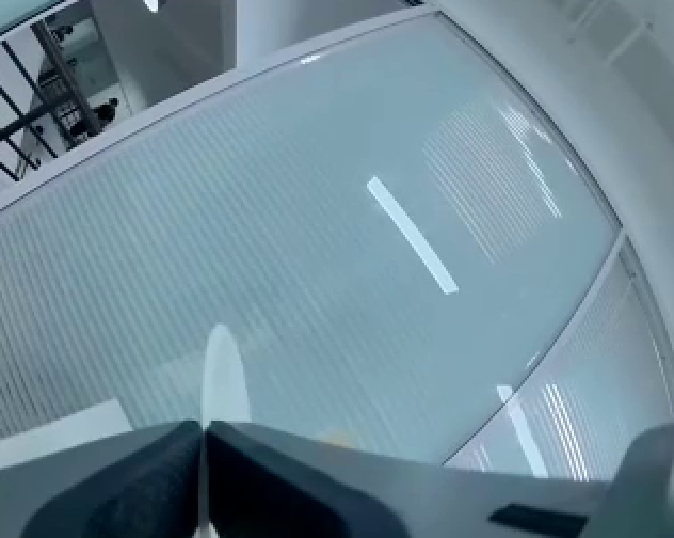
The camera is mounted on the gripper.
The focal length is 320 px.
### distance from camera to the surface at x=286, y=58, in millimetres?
859mm

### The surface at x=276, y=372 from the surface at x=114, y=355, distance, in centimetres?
33.8cm

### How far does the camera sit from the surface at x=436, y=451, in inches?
28.3in

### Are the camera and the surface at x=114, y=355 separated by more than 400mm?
Yes

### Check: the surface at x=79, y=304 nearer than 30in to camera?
Yes

